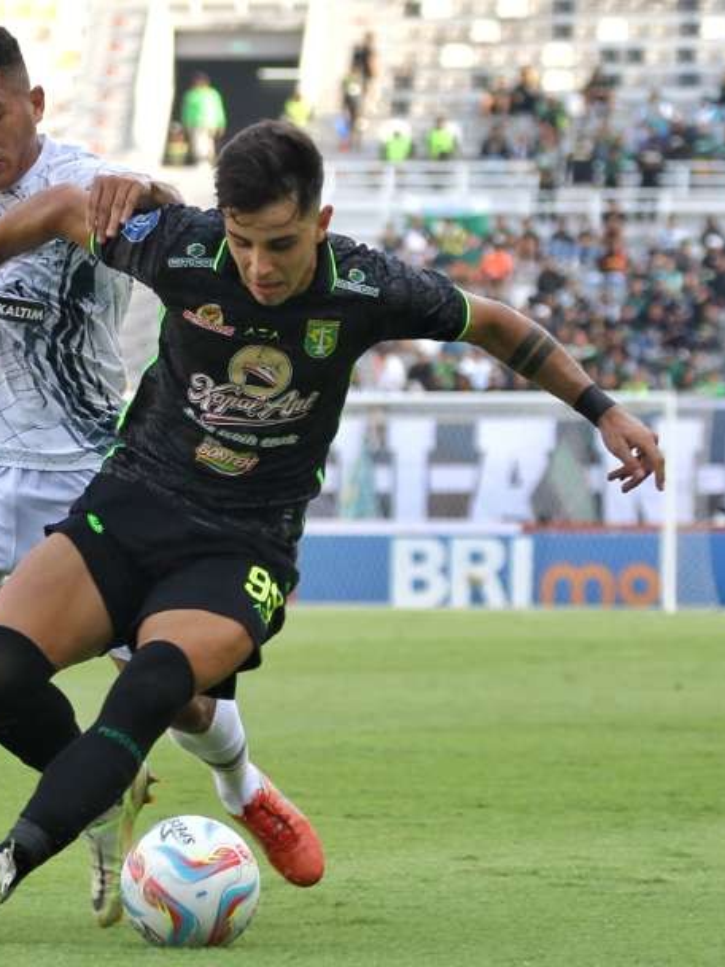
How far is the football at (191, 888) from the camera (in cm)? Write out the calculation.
Opposite edges: (120, 881), (261, 881)
Actual size ≈ 32.1 cm
Size in the image = 261 − 120 = 141 px
Focal length ≈ 5300 px
Depth = focal length × actual size / size in the image = 5300 × 32.1 / 141 = 1206.6 cm
